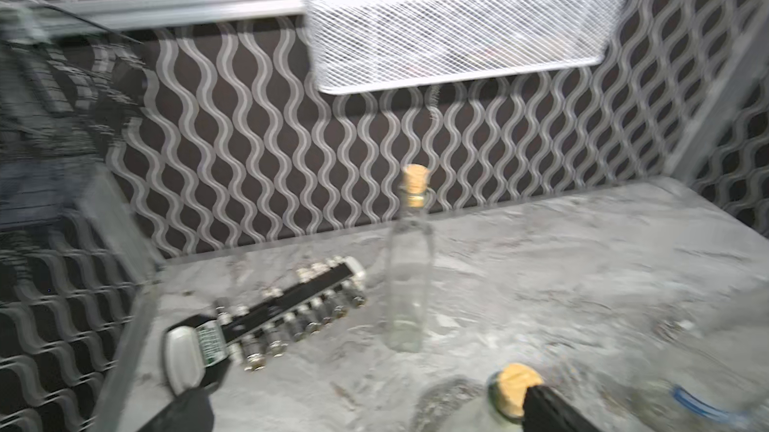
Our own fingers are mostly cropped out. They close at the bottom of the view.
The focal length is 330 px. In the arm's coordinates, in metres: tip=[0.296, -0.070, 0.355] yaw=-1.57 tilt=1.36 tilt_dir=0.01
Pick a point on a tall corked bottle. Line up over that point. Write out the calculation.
Tall corked bottle: at (410, 248)
Spot straight below the gripper: below the picture
Error right in the picture ≈ 0.040 m
Error up in the picture ≈ 0.219 m
Picture right, in the arm's axes = (cos(yaw), sin(yaw)) = (cos(-1.57), sin(-1.57)) = (0.001, -1.000)
Picture up, in the arm's axes = (-sin(yaw), cos(yaw)) = (1.000, 0.001)
Move = error right × picture right + error up × picture up = 0.040 × (0.001, -1.000) + 0.219 × (1.000, 0.001) = (0.219, -0.040) m
New position = tip + move = (0.296, -0.070) + (0.219, -0.040) = (0.515, -0.110) m
Distance to move = √(0.219² + (-0.040)²) = 0.223 m
Lined up to begin with (within 0.02 m)? 0.223 ≥ 0.02, so no
